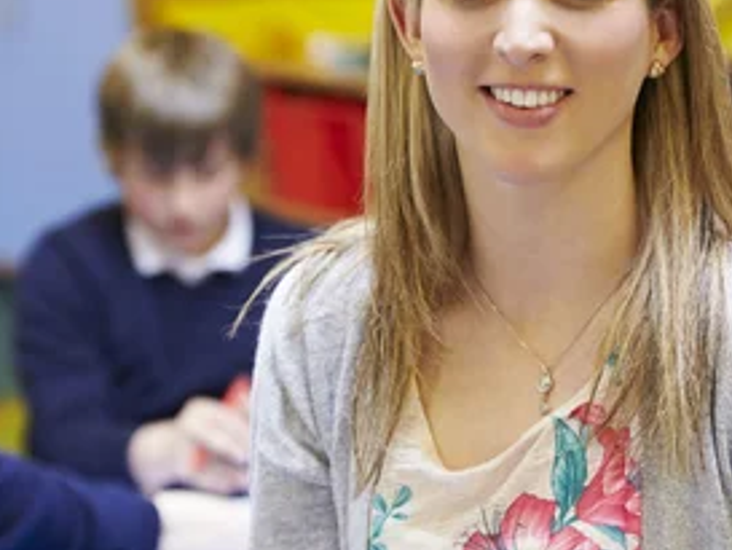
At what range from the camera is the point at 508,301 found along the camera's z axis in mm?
1495

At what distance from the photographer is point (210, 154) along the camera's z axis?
290cm

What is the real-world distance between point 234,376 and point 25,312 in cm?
31

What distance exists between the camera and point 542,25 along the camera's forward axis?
1.33 metres

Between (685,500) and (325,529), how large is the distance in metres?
0.27

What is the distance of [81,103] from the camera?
5.60m

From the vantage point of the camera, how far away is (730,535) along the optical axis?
4.49 ft

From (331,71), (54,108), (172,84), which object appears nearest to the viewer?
(172,84)

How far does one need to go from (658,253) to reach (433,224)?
172 millimetres

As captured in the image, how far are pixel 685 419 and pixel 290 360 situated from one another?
30cm

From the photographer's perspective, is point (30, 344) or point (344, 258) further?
point (30, 344)

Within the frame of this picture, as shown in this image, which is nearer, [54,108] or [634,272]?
[634,272]

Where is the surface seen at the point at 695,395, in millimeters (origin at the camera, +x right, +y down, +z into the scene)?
(213, 78, 1370)

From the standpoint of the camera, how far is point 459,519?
4.73 feet

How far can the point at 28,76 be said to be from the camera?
18.9 feet

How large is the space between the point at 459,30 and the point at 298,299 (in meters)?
0.27

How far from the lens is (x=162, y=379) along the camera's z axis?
301 centimetres

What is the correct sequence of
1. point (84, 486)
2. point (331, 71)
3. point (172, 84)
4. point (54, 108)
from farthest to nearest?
point (54, 108) > point (331, 71) > point (172, 84) > point (84, 486)

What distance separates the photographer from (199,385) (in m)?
2.99

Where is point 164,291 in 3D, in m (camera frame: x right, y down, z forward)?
(-0.29, 0.02, 3.03)

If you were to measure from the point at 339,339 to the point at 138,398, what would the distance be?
1.54 meters

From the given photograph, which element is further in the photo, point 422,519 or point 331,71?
point 331,71

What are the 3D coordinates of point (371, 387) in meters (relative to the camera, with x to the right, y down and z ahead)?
(0.00, 0.08, 1.48)
